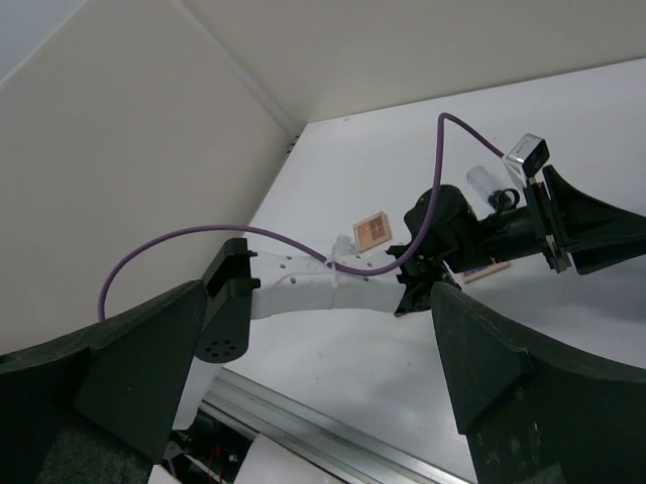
Input: If you stretched a string from the point at [222, 303] straight to the point at [106, 355], how long would it be, in centimeters? A rough figure will do. Answer in JSON.
Output: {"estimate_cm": 32}
Input: If you measured straight from the point at [225, 236] to the point at [601, 124] with a ruler, what would you get, in centimeters? A rough figure will do. Answer in JSON.
Output: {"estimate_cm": 84}
Input: Find the distance between the point at [106, 355] and the camera. Use centimeters. A rough figure will do. Answer in JSON.
Output: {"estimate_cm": 8}
